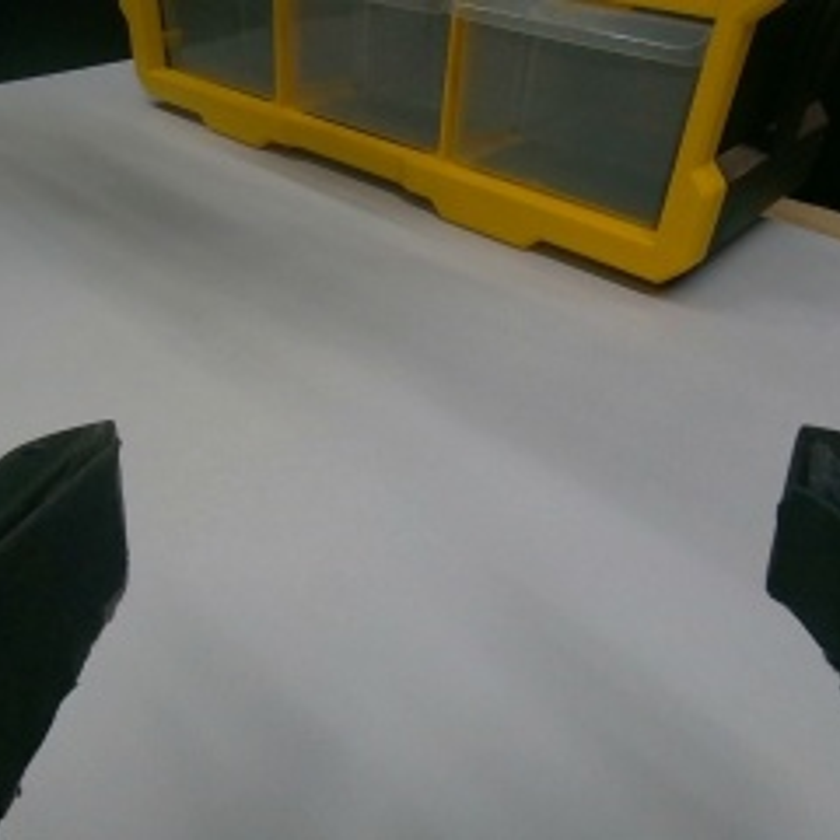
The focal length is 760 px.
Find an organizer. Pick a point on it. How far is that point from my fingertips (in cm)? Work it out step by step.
Where the fingertips would meet: pixel (430, 463), depth ~ 11.2 cm
Organizer: pixel (600, 131), depth ~ 31.8 cm
Forward = object depth - fingertip depth = 31.8 - 11.2 = 20.6 cm
Right of the fingertips ~ 8.8 cm
Down from the fingertips ~ -12.7 cm
Total distance = sqrt(forward**2 + right**2 + down**2) = sqrt(20.6**2 + 8.8**2 + (-12.7)**2) = 25.8 cm
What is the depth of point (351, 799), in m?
0.154
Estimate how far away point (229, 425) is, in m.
0.249
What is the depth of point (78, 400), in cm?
25.6
